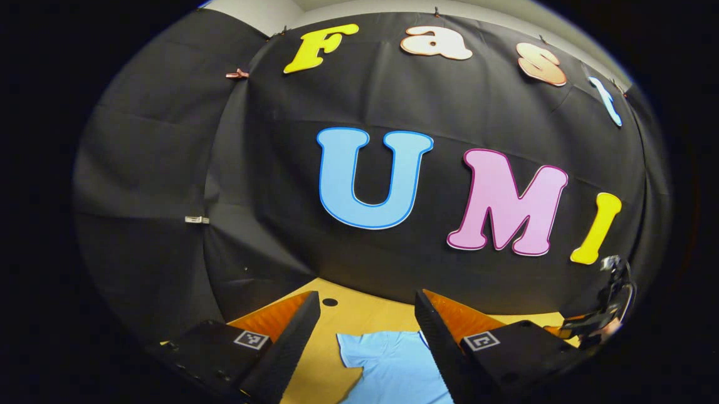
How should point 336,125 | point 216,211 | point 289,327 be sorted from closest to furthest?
point 289,327 < point 336,125 < point 216,211

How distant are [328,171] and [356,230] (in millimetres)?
216

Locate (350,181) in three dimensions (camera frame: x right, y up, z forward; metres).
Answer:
(-0.025, 0.065, 0.566)

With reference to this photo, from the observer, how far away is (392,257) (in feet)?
1.88

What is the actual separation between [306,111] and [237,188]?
44.7cm

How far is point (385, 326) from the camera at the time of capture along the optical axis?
1.635 feet

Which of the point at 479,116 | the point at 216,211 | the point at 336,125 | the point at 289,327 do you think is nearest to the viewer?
the point at 289,327

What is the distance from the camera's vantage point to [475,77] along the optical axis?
15.73 inches

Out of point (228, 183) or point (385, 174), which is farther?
point (228, 183)

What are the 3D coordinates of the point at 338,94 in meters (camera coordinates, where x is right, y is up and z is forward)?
(-0.069, 0.383, 0.543)

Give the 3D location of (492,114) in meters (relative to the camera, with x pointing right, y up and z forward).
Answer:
(0.356, 0.273, 0.406)

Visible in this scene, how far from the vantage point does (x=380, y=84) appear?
19.54 inches

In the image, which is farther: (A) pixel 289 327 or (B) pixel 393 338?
(B) pixel 393 338

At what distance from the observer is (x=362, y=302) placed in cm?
62.6

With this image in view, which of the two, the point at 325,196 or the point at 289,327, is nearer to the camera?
the point at 289,327

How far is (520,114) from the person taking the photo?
14.64 inches

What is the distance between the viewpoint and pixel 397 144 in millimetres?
506

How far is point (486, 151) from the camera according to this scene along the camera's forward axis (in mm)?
430

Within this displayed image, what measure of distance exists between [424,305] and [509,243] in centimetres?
50.8

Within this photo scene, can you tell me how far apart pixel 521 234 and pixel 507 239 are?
50 mm

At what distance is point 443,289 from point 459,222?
0.27 meters

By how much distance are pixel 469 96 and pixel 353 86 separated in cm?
34.4

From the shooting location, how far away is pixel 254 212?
2.372ft
